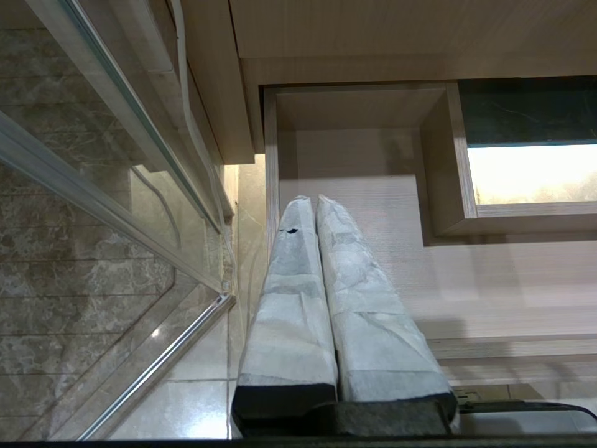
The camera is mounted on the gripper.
Query: Check if pixel (536, 218) is closer to camera than pixel (234, 226).
Result: yes
Query: Check if pixel (41, 249) is closer to camera than pixel (442, 167).
Result: no
Query: Check if pixel (594, 235) is closer to camera than pixel (51, 322).
Result: yes
Query: Would pixel (578, 418) be more than 50 in from the camera in this shot?
Result: no
Query: How far is it from pixel (536, 218) over to pixel (578, 418)? Report lengths in inches.
Result: Roughly 12.4 in in a straight line.
